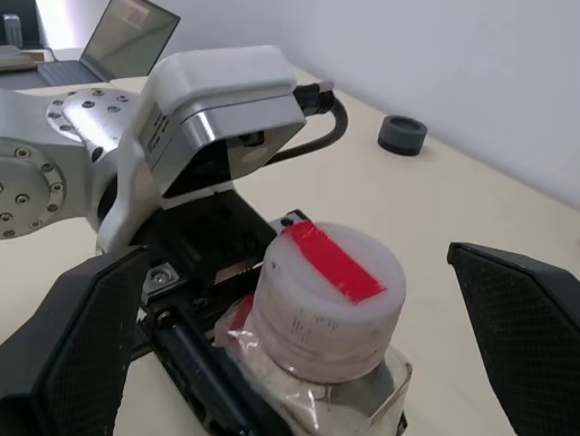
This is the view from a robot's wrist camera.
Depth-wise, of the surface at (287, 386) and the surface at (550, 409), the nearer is the surface at (550, 409).
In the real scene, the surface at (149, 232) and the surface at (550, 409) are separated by 13.8 cm, point to point.
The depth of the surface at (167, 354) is 14.3 cm.
